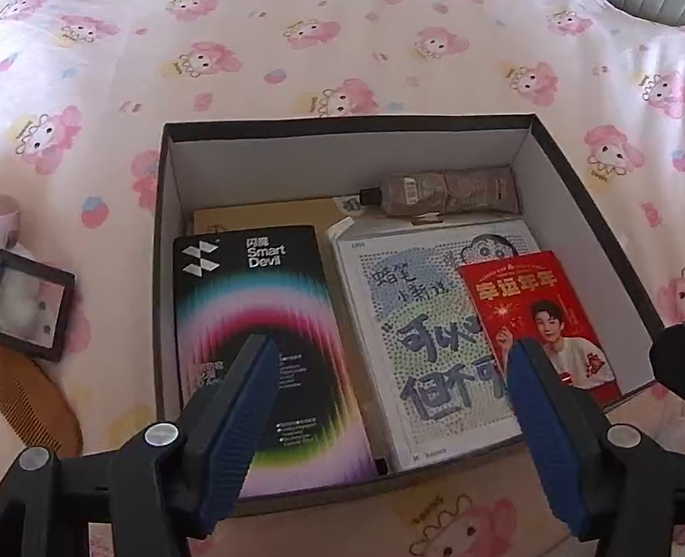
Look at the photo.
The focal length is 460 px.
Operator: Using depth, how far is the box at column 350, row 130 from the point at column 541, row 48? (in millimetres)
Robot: about 428mm
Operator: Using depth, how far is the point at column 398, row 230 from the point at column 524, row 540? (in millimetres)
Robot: about 260mm
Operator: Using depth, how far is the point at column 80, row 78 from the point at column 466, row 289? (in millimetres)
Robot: about 476mm
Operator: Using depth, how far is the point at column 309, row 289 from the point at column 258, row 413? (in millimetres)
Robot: about 207mm
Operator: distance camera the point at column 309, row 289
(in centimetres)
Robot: about 31.0cm
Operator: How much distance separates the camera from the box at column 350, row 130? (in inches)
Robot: about 12.7in
